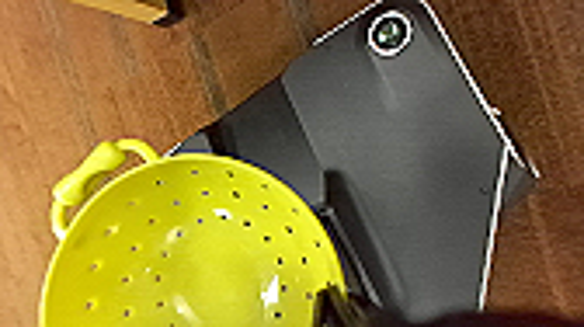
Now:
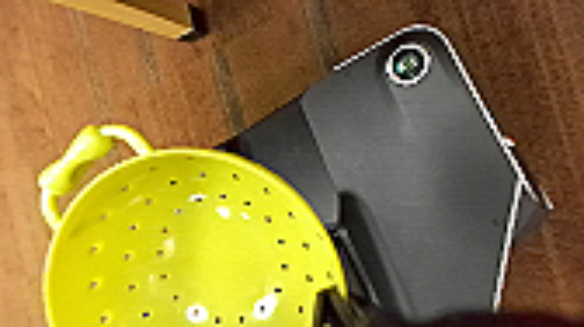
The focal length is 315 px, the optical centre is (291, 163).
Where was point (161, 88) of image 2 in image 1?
[139, 77]
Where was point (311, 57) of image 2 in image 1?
[290, 34]
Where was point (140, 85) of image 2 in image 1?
[117, 74]
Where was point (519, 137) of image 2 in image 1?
[505, 106]
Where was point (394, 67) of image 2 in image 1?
[375, 37]
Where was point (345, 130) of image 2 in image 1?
[329, 106]
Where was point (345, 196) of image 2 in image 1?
[331, 174]
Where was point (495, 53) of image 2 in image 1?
[478, 25]
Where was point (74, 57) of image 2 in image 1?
[46, 48]
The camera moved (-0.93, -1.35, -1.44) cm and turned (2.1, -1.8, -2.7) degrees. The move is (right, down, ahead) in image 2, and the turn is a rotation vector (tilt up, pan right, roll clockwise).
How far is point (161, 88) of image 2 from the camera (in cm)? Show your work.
Match in image 1: (139, 77)
Lens distortion: small
Corrected for the turn = (139, 77) rotated by (-2.1, 1.8, 2.7) degrees = (156, 84)
Shift in x = 156 - 161 = -5 px, too small to triangulate
Depth ~ 104.2 cm
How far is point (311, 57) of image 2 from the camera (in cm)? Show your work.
Match in image 1: (290, 34)
Lens distortion: small
Corrected for the turn = (290, 34) rotated by (-2.1, 1.8, 2.7) degrees = (306, 48)
Shift in y = 48 - 57 = -9 px, too small to triangulate
Depth ~ 78.4 cm
